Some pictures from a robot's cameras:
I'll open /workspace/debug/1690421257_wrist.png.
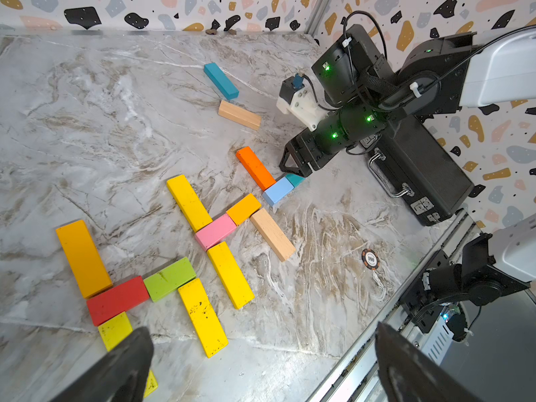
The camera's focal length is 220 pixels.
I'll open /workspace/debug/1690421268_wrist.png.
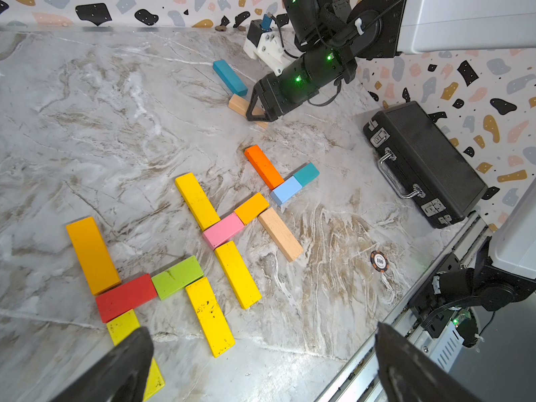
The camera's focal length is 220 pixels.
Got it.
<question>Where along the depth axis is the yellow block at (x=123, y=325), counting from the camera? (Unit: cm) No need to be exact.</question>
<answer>25</answer>
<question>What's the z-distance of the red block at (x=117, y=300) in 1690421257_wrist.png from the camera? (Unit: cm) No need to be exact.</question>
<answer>26</answer>
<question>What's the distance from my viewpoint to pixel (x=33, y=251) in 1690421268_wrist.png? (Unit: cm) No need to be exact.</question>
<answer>26</answer>
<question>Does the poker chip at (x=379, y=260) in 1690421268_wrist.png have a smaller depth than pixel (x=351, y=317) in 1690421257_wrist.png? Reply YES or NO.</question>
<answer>NO</answer>
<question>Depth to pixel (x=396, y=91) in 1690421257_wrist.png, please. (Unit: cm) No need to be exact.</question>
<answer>27</answer>
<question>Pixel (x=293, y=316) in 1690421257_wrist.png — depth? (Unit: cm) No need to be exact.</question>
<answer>34</answer>
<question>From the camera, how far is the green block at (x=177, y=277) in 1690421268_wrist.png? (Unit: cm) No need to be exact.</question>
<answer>29</answer>
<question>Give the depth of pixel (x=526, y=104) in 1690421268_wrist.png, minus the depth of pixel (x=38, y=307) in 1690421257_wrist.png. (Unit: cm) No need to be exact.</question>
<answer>28</answer>
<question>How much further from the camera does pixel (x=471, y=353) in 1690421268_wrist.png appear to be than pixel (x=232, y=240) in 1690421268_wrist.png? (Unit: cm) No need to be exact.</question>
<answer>8</answer>
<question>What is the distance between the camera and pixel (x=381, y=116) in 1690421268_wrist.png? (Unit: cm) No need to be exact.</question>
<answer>56</answer>
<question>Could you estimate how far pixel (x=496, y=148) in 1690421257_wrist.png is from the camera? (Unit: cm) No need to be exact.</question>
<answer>57</answer>
